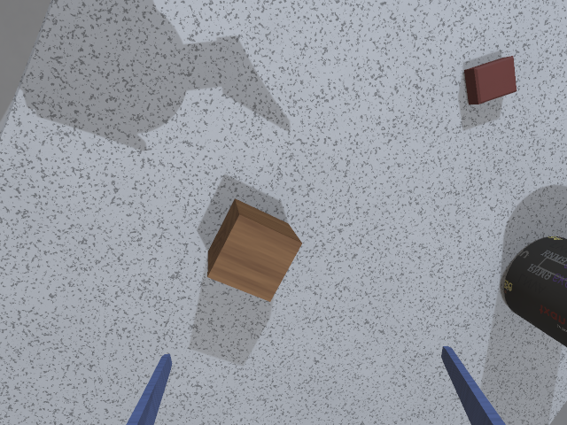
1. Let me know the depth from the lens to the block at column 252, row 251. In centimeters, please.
Approximately 21.6 centimeters
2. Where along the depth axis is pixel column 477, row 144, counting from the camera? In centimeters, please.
Approximately 27.2 centimeters
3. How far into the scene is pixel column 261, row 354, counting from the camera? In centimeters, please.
Approximately 28.4 centimeters
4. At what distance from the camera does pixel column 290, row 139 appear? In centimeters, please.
Approximately 24.5 centimeters
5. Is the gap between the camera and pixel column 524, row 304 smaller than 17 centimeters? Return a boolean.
False
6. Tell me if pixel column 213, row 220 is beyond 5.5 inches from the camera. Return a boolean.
True
